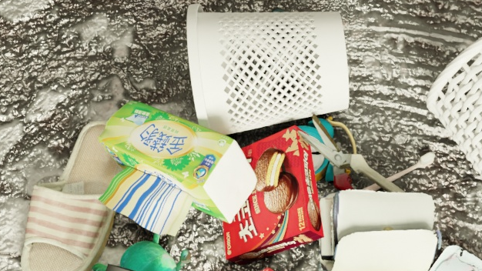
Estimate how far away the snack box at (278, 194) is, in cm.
95.6
